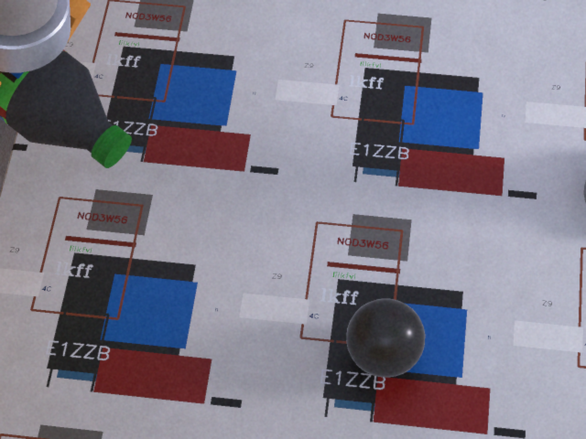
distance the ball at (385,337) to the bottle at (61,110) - 1.1 feet
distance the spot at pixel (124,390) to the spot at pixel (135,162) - 0.8 feet
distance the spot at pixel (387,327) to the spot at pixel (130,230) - 0.9 feet
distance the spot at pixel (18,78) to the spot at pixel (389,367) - 1.3 feet
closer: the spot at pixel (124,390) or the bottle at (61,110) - The bottle at (61,110)
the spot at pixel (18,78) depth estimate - 3.6 feet
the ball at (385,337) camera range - 4.1 feet
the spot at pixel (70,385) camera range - 4.2 feet
